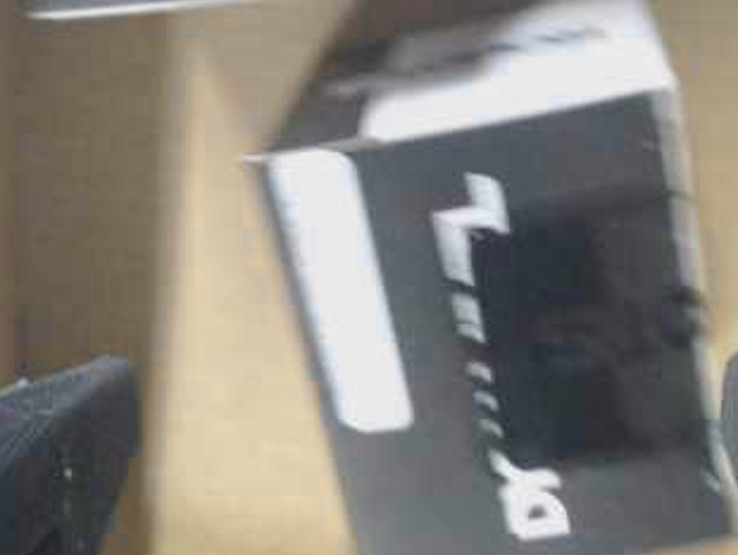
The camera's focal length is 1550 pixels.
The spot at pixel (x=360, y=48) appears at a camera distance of twenty-three centimetres.
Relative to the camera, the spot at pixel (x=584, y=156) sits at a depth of seventeen centimetres.
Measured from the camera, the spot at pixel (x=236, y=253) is twenty-four centimetres away.
